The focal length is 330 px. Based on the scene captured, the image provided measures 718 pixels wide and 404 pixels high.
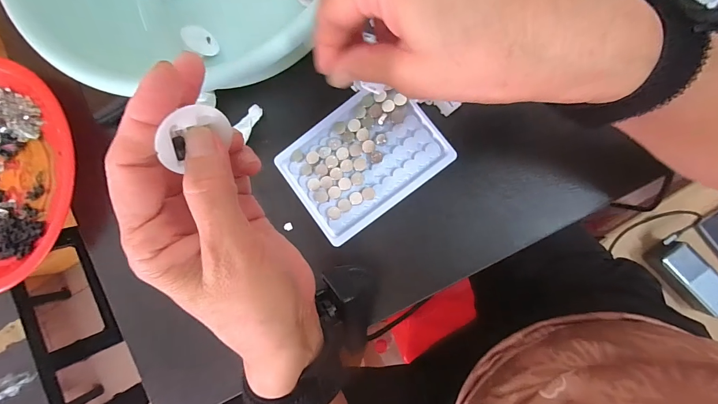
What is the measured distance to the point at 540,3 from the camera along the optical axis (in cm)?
11.9

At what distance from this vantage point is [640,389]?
21.7 centimetres

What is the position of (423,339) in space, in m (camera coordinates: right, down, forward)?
(0.107, 0.229, 0.558)

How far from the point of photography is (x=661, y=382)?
0.209 m

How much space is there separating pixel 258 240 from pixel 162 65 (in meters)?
0.081

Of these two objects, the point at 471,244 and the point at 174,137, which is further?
the point at 471,244

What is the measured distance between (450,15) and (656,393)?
25.6 centimetres

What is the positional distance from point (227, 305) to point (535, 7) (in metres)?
0.167

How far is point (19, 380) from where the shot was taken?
0.330 meters

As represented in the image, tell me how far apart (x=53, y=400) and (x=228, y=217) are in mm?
371

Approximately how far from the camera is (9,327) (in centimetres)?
33.4

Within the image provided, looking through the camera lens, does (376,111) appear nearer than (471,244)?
Yes

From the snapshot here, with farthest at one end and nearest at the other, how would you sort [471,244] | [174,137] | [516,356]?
[471,244] > [516,356] > [174,137]

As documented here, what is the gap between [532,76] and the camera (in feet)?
0.420

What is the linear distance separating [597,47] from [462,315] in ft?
1.665

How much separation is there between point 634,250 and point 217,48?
29.77 inches

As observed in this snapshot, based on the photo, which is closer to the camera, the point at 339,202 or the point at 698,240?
the point at 339,202

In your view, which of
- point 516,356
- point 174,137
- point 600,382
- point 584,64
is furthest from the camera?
point 516,356

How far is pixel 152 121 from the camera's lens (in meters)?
0.133

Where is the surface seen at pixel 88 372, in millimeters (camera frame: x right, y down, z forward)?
(-372, 234, 459)

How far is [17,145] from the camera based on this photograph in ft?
1.117

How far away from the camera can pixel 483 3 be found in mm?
120

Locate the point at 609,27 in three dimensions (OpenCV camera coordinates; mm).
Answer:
(90, -63, 121)
